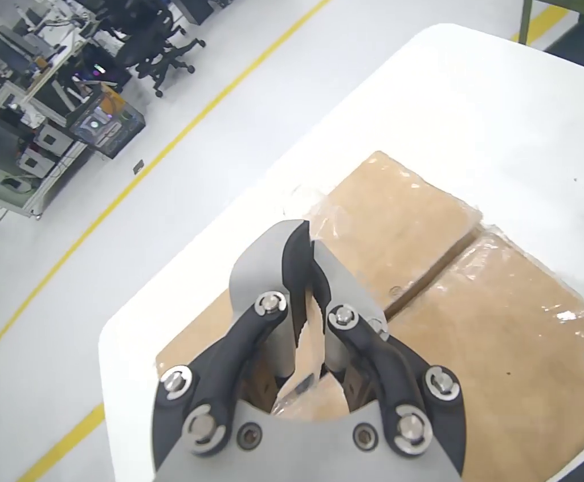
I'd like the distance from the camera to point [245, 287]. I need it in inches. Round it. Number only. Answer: 4
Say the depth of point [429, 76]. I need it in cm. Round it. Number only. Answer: 46
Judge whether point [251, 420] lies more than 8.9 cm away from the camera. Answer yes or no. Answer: no
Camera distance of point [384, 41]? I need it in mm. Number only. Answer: 1495
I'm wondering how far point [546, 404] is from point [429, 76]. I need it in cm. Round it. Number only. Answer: 51
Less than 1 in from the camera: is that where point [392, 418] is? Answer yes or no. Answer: no
